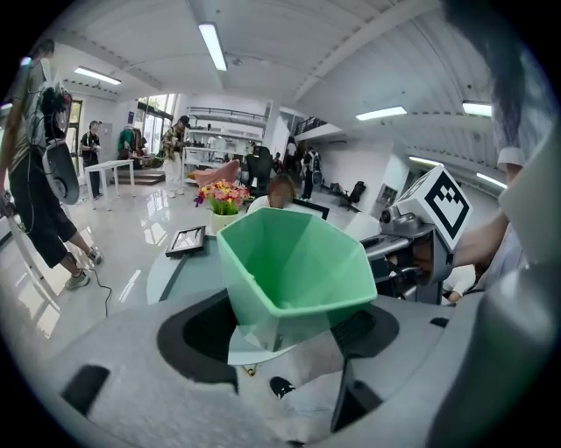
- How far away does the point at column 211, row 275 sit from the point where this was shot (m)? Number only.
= 0.30
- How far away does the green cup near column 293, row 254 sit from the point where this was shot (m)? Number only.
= 0.10
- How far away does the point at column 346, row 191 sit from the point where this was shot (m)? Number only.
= 4.78
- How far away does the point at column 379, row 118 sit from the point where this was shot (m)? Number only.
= 2.10
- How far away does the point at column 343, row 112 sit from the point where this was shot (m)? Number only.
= 2.68
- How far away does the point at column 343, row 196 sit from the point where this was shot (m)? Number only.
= 4.83
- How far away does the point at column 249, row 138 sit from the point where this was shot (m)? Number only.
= 2.85
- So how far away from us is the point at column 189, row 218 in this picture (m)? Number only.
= 1.77
